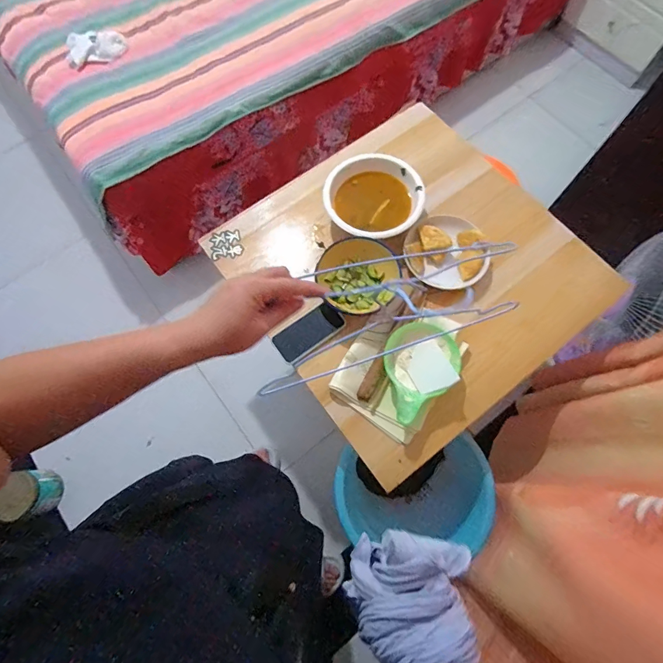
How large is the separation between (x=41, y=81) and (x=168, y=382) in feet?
3.075

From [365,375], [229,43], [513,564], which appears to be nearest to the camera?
[513,564]

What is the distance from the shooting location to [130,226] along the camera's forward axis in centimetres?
120.7

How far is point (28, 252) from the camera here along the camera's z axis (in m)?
1.510

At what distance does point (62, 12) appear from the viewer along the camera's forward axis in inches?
45.57

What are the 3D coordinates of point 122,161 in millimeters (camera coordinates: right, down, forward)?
(-564, -460, 1058)

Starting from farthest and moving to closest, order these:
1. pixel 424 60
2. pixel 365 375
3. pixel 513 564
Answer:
pixel 424 60
pixel 365 375
pixel 513 564

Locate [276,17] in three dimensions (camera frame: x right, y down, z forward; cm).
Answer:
(-17.1, -98.4, 122.9)

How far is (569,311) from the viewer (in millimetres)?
846

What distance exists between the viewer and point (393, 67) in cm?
137.4

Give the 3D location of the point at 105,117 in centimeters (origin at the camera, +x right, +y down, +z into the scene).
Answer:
(-62.6, -59.4, 108.4)

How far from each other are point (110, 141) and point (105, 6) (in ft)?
1.607

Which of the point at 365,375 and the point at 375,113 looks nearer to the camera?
the point at 365,375

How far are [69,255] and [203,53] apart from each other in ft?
3.004

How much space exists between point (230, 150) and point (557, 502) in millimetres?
1223

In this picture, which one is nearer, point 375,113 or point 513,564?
point 513,564

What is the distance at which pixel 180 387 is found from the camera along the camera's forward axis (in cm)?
131.8

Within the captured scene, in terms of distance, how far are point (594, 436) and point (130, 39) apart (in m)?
1.613

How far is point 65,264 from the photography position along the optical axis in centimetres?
154.4

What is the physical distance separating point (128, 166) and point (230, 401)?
77.6 cm

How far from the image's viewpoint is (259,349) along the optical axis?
4.512 ft

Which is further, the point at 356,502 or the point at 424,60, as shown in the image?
the point at 424,60

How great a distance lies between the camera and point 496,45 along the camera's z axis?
1.584 meters
